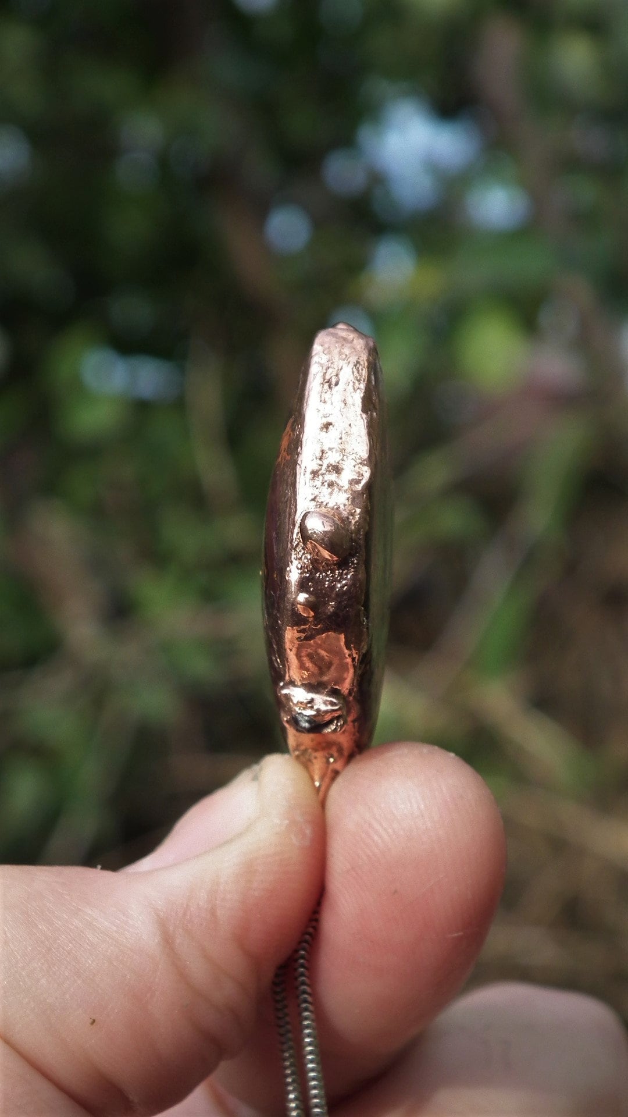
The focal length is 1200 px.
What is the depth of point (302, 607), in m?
0.10
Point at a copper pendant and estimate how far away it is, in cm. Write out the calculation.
Position in the image: (331, 555)
Edges: (321, 796), (341, 324)
Size in the image = √((341 − 321)² + (796 − 324)²) = 472 px
Actual size ≈ 4.0 cm
Distance from the camera = focal length × actual size / size in the image = 1200 × 4.0 / 472 = 10.2 cm
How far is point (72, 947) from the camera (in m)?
0.10
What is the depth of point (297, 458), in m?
0.10
